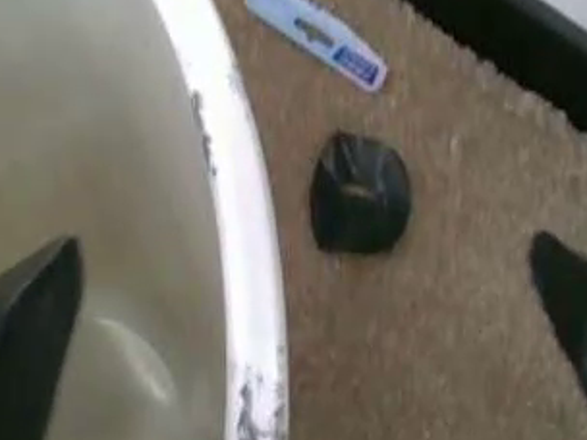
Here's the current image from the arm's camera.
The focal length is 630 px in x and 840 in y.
What's the depth of point (294, 234) in this frame? Answer in a sentence.
The camera is 0.405m from point (294, 234).

Can you tell how far point (197, 26) is from the camera? Answer in a sentence.
It's roughly 0.128m from the lens.

How far apart, point to point, are point (414, 110) and point (294, 234)? Tell me briefly.
Roughly 0.103m in a straight line.

Camera distance of point (369, 199)? Tell me briefly.
Maybe 0.403m.

